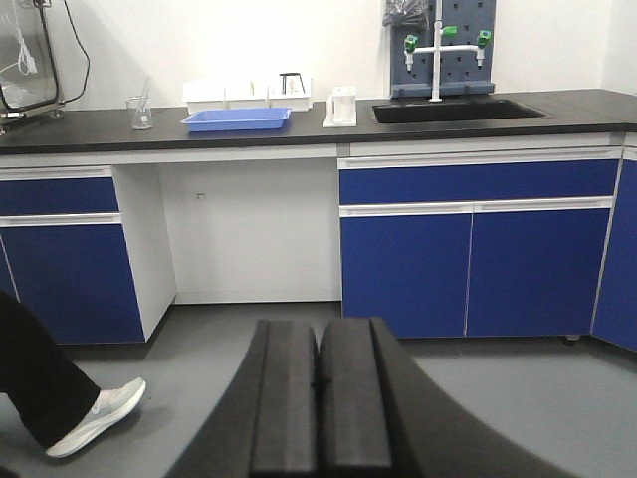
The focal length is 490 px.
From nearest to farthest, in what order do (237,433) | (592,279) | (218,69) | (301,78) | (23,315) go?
(237,433)
(23,315)
(592,279)
(301,78)
(218,69)

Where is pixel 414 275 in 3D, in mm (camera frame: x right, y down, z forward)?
(290, 153, 1536)

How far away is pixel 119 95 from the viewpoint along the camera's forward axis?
6.904 ft

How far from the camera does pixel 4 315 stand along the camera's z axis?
1.124 meters

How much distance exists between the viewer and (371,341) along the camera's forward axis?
0.101m

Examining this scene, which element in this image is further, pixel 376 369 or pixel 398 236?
pixel 398 236

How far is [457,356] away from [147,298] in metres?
1.058

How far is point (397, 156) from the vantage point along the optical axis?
1403 mm

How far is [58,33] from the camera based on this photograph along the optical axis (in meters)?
2.018

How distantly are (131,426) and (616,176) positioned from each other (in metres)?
1.537

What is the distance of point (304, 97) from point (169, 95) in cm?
65.8

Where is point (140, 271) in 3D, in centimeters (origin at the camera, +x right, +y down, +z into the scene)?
(-60.1, 15.2, 165.9)

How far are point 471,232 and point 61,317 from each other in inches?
52.99

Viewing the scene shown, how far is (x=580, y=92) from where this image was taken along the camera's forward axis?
191.2 cm

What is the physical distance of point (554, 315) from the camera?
5.114ft

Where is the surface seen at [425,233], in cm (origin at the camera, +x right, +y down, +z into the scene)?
(31.3, 2.3, 148.4)

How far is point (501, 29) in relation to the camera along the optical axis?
1.941 metres

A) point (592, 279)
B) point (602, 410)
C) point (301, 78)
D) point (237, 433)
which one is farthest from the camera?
point (301, 78)

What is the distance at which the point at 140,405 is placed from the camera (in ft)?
4.968

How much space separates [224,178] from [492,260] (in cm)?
97.1

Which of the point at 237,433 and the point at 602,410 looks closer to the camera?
the point at 237,433

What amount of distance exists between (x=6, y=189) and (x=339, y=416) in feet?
5.605

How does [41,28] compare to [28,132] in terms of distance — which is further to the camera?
[41,28]
